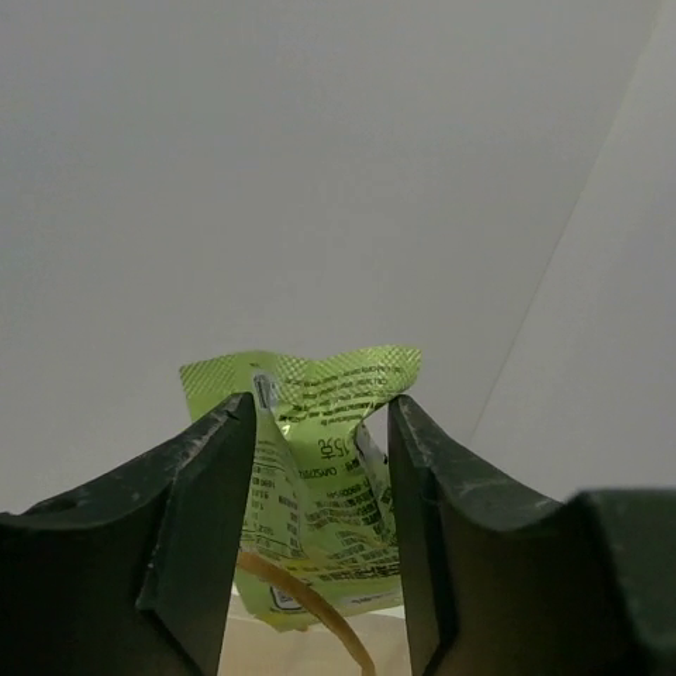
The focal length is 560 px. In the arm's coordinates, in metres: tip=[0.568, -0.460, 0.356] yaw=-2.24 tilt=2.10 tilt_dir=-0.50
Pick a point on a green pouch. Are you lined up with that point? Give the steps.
Green pouch: pixel (318, 506)
Going straight down, the gripper lands at: (266, 582)
Error right in the image ≈ 0.007 m
Error up in the image ≈ -0.015 m (measured in the arm's xy plane; from this camera angle, the point appears above the landing spot)
Image right, in the arm's axes = (cos(yaw), sin(yaw)) = (cos(-2.24), sin(-2.24)) = (-0.620, -0.784)
Image up, in the arm's axes = (-sin(yaw), cos(yaw)) = (0.784, -0.620)
Move = error right * image right + error up * image up = 0.007 * (-0.620, -0.784) + (-0.015) * (0.784, -0.620) = (-0.016, 0.004) m
New position = tip + move = (0.568, -0.460) + (-0.016, 0.004) = (0.552, -0.456) m
Length of the move = sqrt((-0.016)^2 + 0.004^2) = 0.016 m
Lined up (within 0.02 m)? 0.016 < 0.02, so yes
